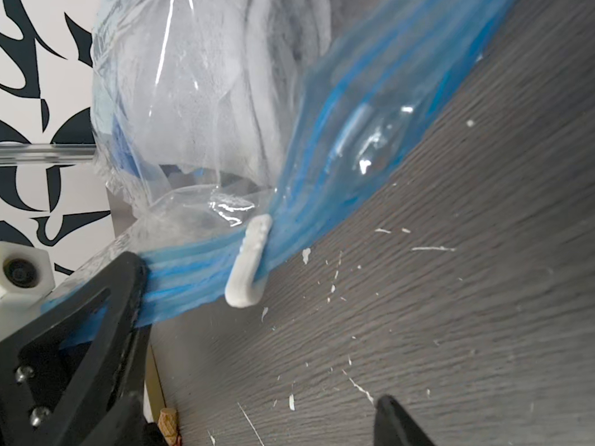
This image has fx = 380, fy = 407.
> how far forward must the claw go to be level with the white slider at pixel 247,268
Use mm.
38 millimetres
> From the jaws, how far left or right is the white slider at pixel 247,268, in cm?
Left 1.0 centimetres
